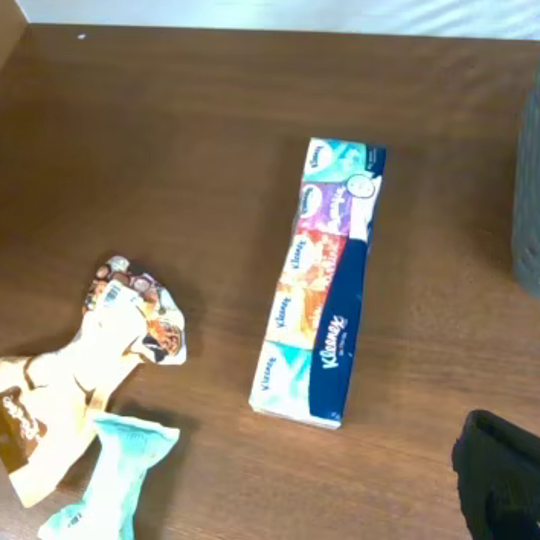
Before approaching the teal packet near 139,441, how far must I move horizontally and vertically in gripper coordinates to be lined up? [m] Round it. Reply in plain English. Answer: The gripper should go 0.07m left and 0.24m down.
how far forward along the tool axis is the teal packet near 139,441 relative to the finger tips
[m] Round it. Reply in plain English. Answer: 0.24m or so.
